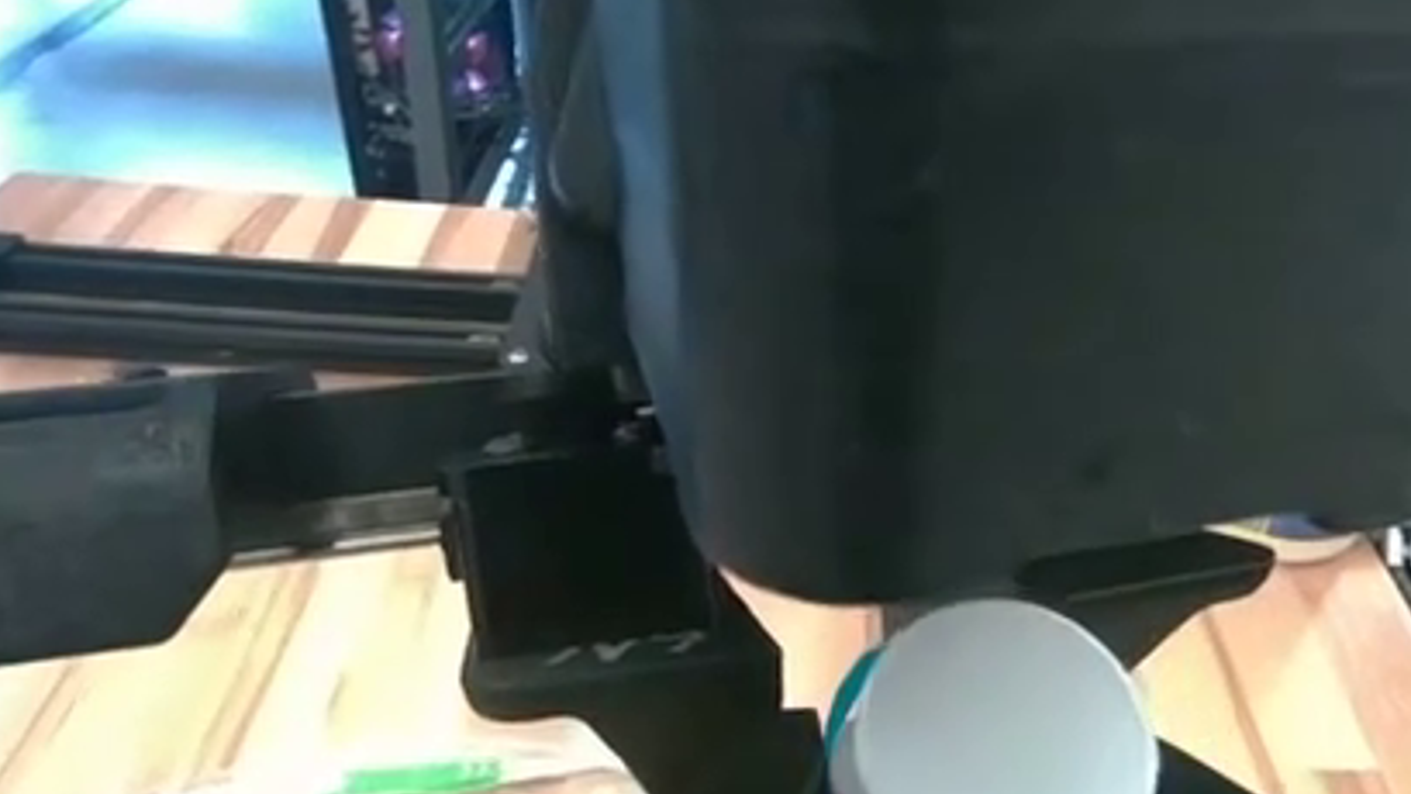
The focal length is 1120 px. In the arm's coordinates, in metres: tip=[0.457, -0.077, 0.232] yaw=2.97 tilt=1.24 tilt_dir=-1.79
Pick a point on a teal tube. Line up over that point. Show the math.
Teal tube: pixel (988, 792)
Spot straight below the gripper: below the image
Offset right in the image ≈ -0.003 m
Offset up in the image ≈ -0.023 m, after correcting for the viewing angle (in raw pixels, the point is above the landing spot)
Image right, in the arm's axes = (cos(yaw), sin(yaw)) = (cos(2.97), sin(2.97)) = (-0.985, 0.171)
Image up, in the arm's axes = (-sin(yaw), cos(yaw)) = (-0.171, -0.985)
Move = offset right × image right + offset up × image up = -0.003 × (-0.985, 0.171) + (-0.023) × (-0.171, -0.985) = (0.007, 0.022) m
Target = tip + move = (0.457, -0.077) + (0.007, 0.022) = (0.464, -0.055) m
Length of the move = √(0.007² + 0.022²) = 0.023 m
Lined up already (within 0.02 m)? 0.023 ≥ 0.02, so no
